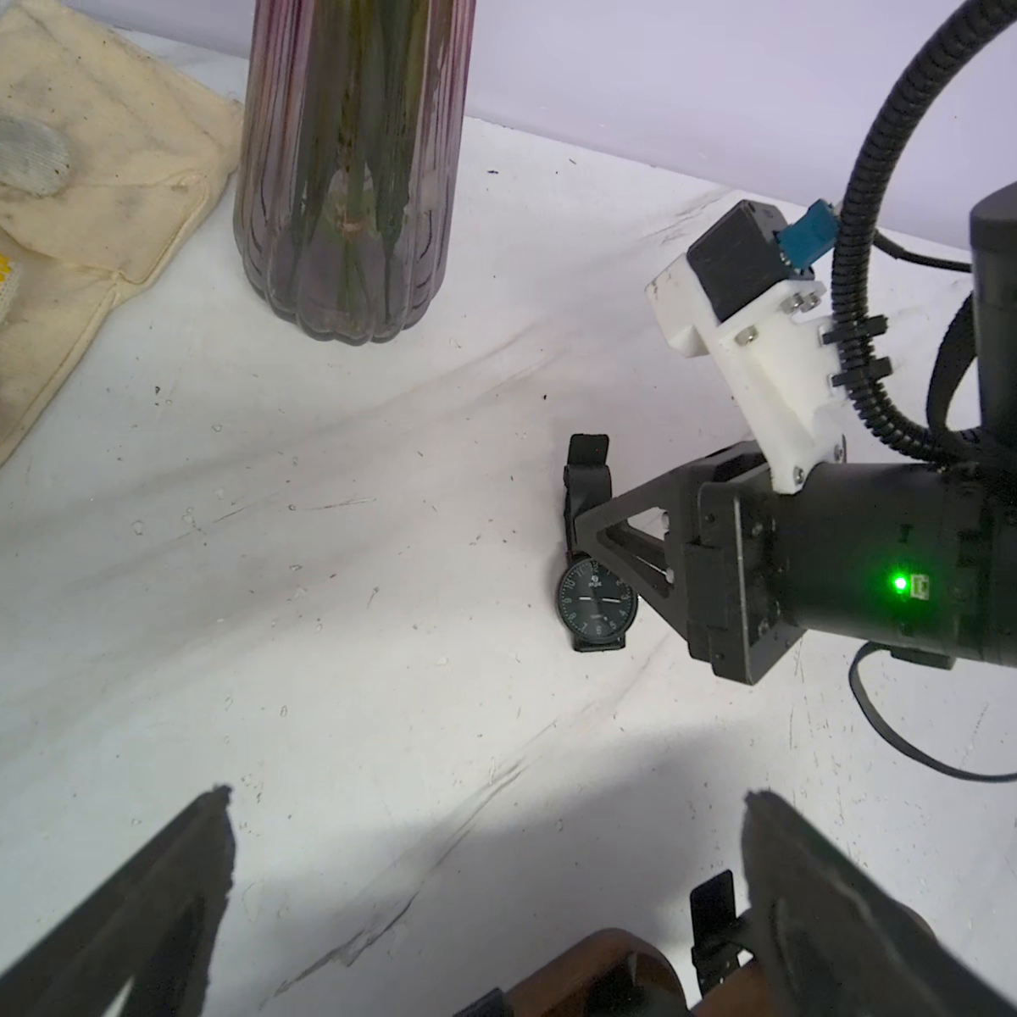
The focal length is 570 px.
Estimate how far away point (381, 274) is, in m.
0.264
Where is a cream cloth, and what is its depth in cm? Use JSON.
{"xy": [155, 136], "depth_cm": 29.5}
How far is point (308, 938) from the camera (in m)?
0.209
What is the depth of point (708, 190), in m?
0.453
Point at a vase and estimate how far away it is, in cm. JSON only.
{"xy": [358, 69], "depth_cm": 19.5}
